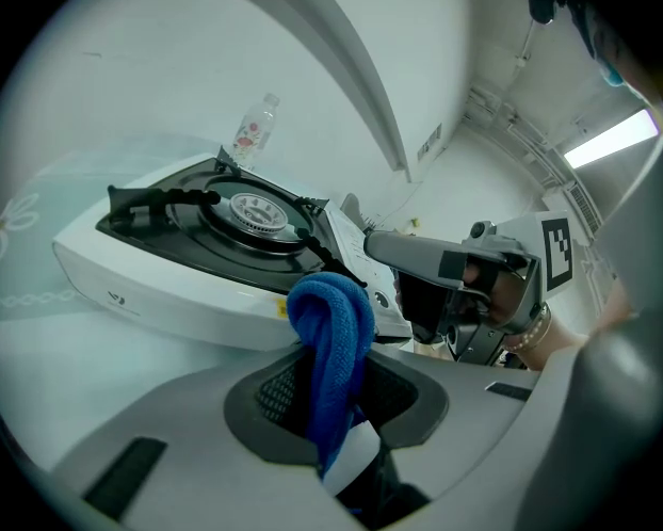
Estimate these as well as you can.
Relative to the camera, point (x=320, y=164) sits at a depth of 103.2 centimetres.
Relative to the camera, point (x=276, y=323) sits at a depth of 9.6 centimetres.
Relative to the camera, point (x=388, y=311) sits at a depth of 17.5 centimetres.
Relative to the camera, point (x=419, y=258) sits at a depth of 10.5 centimetres.
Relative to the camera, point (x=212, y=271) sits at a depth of 8.7 centimetres.
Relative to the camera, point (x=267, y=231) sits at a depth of 15.1 centimetres.
